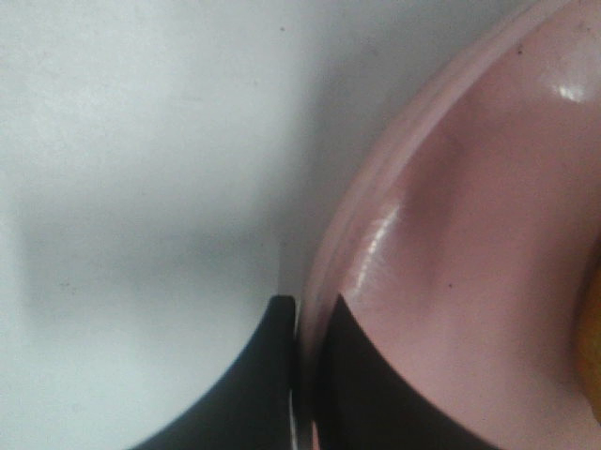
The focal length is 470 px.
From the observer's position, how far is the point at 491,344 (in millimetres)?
134

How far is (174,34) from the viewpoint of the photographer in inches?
4.15

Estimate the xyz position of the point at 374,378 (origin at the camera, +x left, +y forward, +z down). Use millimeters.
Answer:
(-12, 80, 29)

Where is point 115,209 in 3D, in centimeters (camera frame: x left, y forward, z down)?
(4.5, 11.5, 0.1)

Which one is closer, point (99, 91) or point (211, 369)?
point (99, 91)

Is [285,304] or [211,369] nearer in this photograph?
[285,304]

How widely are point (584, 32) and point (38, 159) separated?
0.427 feet

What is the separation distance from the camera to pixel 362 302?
0.390 feet

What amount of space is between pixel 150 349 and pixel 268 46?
8.6 cm

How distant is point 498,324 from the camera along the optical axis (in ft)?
0.435

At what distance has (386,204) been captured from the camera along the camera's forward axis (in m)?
0.114

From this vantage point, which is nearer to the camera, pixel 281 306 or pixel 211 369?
pixel 281 306

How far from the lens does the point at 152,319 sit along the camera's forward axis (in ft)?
0.417

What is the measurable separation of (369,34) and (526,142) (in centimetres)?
4.7

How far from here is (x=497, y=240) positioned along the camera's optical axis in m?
0.124

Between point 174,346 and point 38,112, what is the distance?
6.9cm

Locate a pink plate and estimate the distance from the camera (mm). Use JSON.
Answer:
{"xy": [451, 234], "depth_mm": 120}

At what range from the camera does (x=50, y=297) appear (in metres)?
0.120
